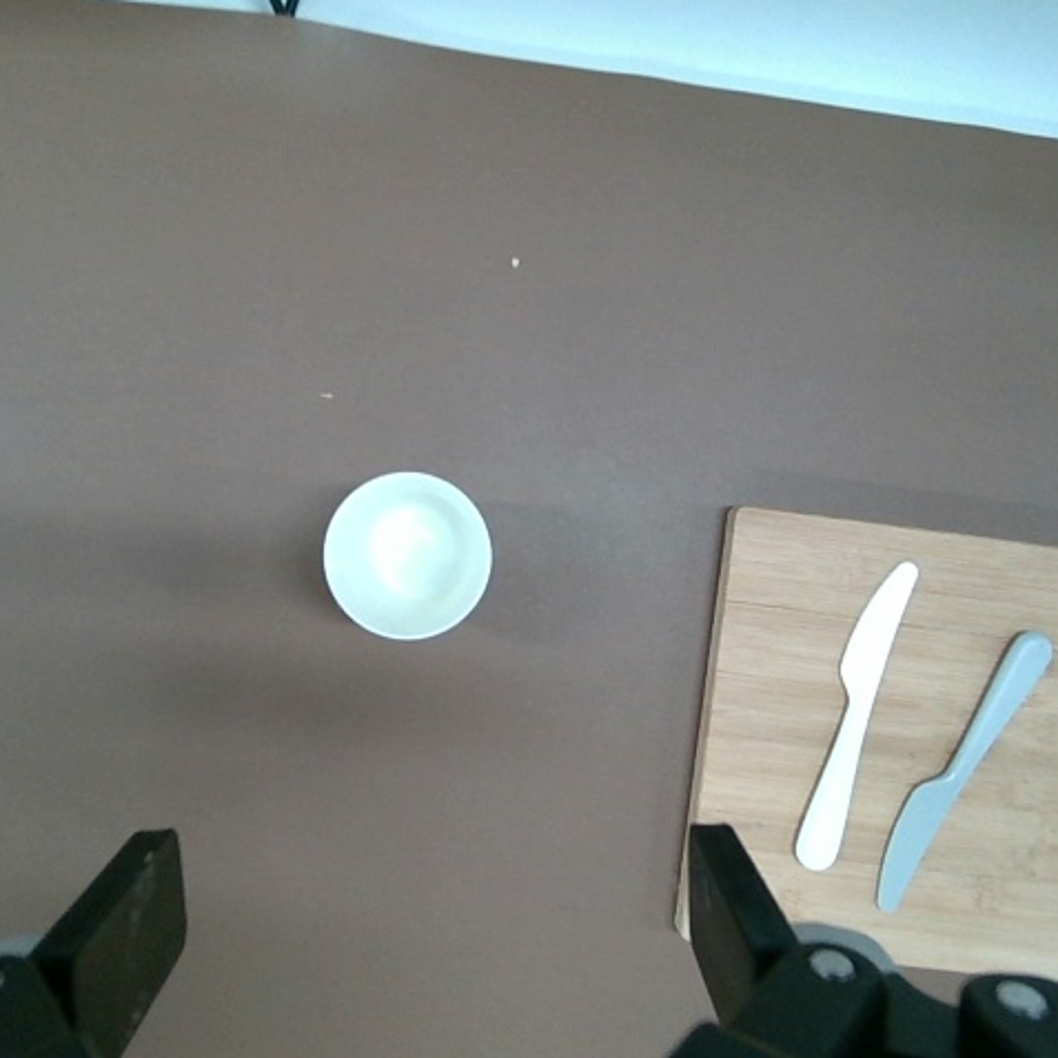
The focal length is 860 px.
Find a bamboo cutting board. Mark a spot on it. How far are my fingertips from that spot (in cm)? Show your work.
Where the fingertips would meet: at (434, 841), depth ≈ 16.4 cm
Bamboo cutting board: at (1025, 890), depth ≈ 46.8 cm
Ahead = object depth - fingertip depth = 46.8 - 16.4 = 30.4 cm
Right of the fingertips ≈ 30.5 cm
Down from the fingertips ≈ 13.9 cm
Total distance = sqrt(ahead^2 + right^2 + down^2) = sqrt(30.4^2 + 30.5^2 + 13.9^2) = 45.3 cm
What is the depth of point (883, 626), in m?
0.465
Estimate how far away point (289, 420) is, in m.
0.470
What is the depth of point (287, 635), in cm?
46.9
